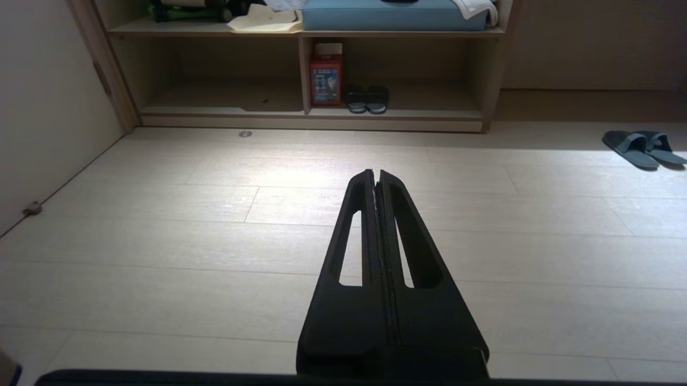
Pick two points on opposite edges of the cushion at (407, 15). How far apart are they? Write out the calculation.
Physical size ~ 70.4 cm
Opposite edges: (303, 15), (487, 15)
Size in pixels = 487 - 303 = 184 px
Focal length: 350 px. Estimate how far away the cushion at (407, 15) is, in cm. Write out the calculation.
Depth = focal length * physical size / size in pixels = 350 * 70.4 / 184 = 133.9 cm
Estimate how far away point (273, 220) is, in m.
1.14
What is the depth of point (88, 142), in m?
1.41
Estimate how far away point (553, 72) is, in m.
1.91
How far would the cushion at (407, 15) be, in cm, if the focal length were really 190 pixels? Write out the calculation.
Depth = focal length * physical size / size in pixels = 190 * 70.4 / 184 = 72.7 cm
